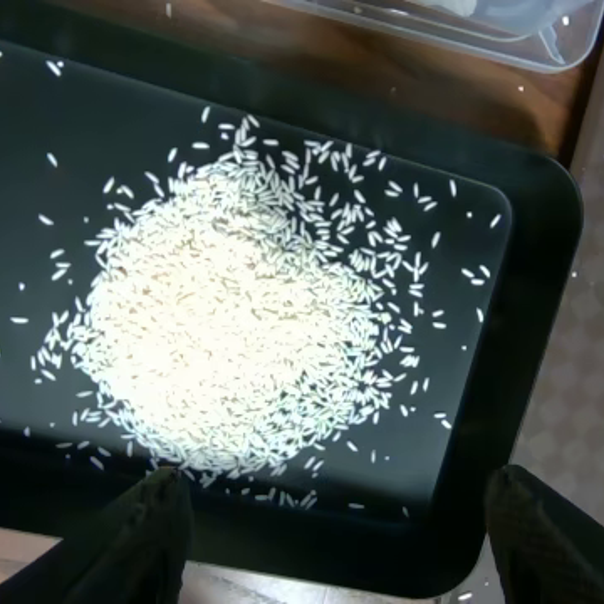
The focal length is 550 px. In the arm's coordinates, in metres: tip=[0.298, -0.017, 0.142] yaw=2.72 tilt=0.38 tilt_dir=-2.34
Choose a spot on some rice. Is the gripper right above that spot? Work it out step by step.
Rice: at (240, 319)
Spot straight below the gripper: (286, 345)
Error right in the image ≈ -0.019 m
Error up in the image ≈ 0.011 m
Image right, in the arm's axes = (cos(yaw), sin(yaw)) = (cos(2.72), sin(2.72)) = (-0.912, 0.409)
Image up, in the arm's axes = (-sin(yaw), cos(yaw)) = (-0.409, -0.912)
Move = error right × image right + error up × image up = -0.019 × (-0.912, 0.409) + 0.011 × (-0.409, -0.912) = (0.013, -0.018) m
Goal = tip + move = (0.298, -0.017) + (0.013, -0.018) = (0.311, -0.035) m
Distance to move = √(0.013² + (-0.018)²) = 0.022 m
Lined up (within 0.02 m)? 0.022 ≥ 0.02, so no
